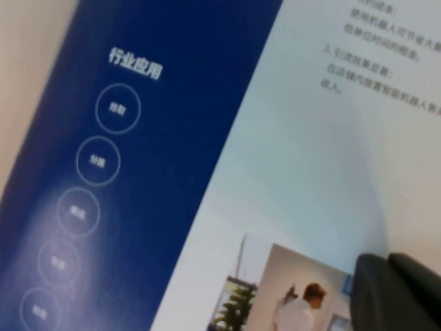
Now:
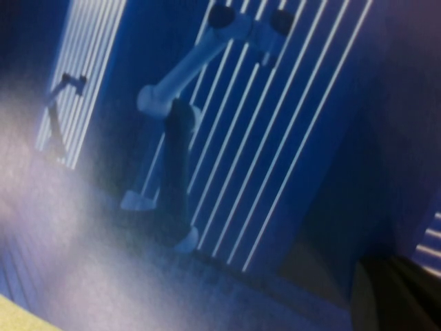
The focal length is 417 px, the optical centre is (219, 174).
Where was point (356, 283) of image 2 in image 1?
on the gripper
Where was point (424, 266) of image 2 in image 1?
on the gripper
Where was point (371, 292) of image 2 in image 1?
on the gripper
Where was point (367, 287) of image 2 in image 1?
on the gripper
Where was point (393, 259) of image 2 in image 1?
on the gripper
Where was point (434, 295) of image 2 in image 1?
on the gripper
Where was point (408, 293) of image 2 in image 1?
on the gripper
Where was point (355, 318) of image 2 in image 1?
on the gripper
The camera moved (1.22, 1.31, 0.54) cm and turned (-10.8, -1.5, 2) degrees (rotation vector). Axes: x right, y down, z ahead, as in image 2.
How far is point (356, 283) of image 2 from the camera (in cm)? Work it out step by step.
Same point in image 1: it moves with the camera, so can't triangulate
Depth by eye ≈ 11.5 cm
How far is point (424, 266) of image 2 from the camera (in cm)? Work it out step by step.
Same point in image 1: it moves with the camera, so can't triangulate
Depth by eye ≈ 11.3 cm
